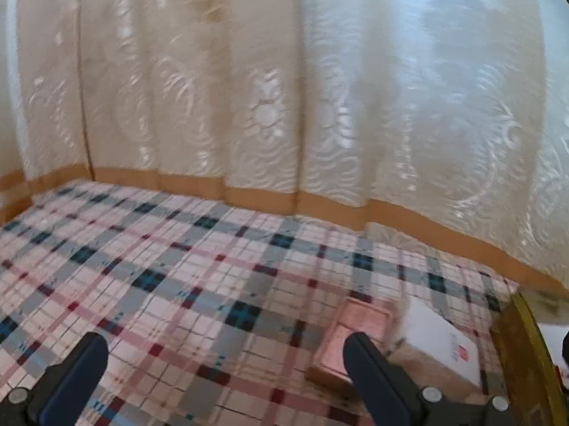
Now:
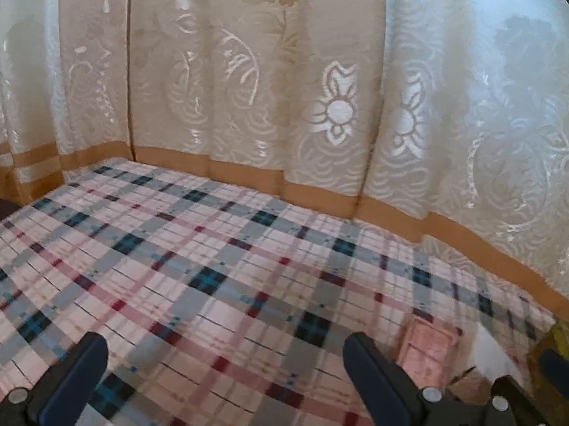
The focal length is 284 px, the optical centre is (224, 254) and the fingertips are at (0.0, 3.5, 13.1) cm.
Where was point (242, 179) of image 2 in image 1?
[188, 189]
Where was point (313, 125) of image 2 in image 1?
[244, 130]
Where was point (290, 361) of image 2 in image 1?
[221, 345]
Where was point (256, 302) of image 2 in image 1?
[191, 295]
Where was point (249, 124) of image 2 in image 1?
[189, 137]
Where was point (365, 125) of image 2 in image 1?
[293, 124]
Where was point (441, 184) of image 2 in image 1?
[378, 171]
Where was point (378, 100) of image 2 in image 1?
[302, 99]
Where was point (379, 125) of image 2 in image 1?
[305, 122]
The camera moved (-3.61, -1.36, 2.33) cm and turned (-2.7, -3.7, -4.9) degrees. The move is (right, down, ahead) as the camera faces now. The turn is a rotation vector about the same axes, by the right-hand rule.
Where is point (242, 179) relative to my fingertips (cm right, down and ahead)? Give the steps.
Same point in image 1: (188, 189)
Lens distortion: small
With the camera's turn undone = (188, 189) rotated by (2.7, 3.7, 4.9) degrees = (212, 173)
Disparity in x = 212 - 242 = -30 px
Pixels from centre = 212 - 224 = -12 px
Depth = (focal length × move right - pixels from centre × move ahead) / disparity = (284 × (-3.61) - (-12) × 2.33) / (-30) = (-1025.24 - (-27.96)) / (-30) = -997.28 / (-30) = 33.2 cm
Right of the camera ≈ 2.2 cm
Down from the camera ≈ -9.0 cm
From the fingertips = (right, down, depth) - fingertips = (2.2, -9.0, 33.2) - (0.0, 3.5, 13.1) = (2.2, -12.5, 20.1) cm
Is that point where the fingertips would close? no
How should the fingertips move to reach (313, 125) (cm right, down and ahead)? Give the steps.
Same point in image 1: (244, 130)
Lens distortion: too large to triangulate
Depth ≈ 24.8 cm
Right of the camera ≈ 8.8 cm
Down from the camera ≈ -12.7 cm
From the fingertips = (right, down, depth) - fingertips = (8.8, -12.7, 24.8) - (0.0, 3.5, 13.1) = (8.8, -16.2, 11.7) cm
Is that point where the fingertips would close? no
